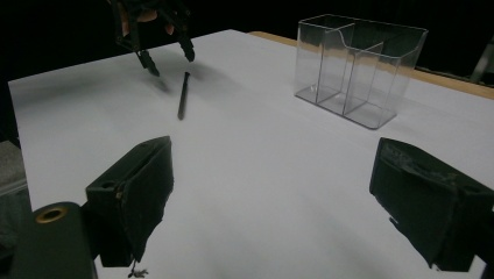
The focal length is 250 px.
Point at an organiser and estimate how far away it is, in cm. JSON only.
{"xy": [357, 54], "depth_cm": 26.5}
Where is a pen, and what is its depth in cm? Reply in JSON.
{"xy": [188, 73], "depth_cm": 43.9}
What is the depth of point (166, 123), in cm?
32.2
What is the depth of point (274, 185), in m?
0.230
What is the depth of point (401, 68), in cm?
25.1
